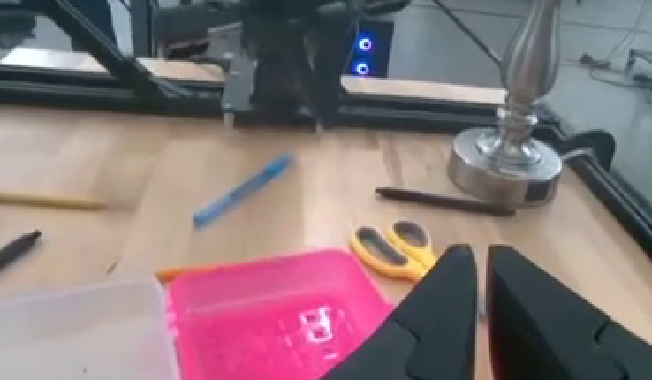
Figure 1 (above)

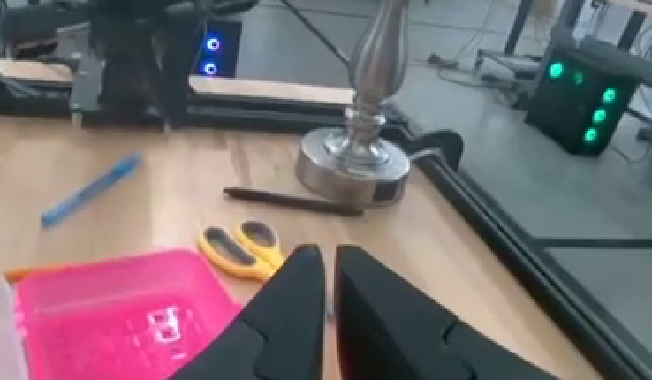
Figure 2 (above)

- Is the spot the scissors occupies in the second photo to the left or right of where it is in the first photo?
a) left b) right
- a) left
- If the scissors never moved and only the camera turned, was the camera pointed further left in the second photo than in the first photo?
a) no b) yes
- a) no
